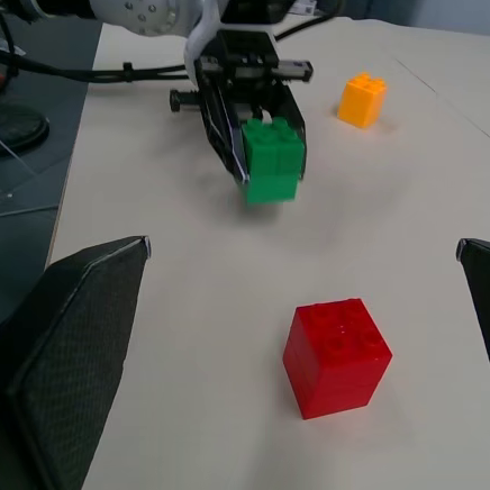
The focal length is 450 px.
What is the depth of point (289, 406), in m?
0.192
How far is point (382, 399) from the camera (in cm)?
20.0
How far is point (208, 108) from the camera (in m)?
0.271
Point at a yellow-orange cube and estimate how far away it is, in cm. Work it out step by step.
Pixel: (363, 99)
Endpoints: (354, 126), (369, 76)
Size in the image = √((369 − 354)² + (126 − 76)²) = 52 px
Actual size ≈ 5.0 cm
Distance from the camera = focal length × actual size ÷ size in the image = 450 × 5.0 ÷ 52 = 43.3 cm
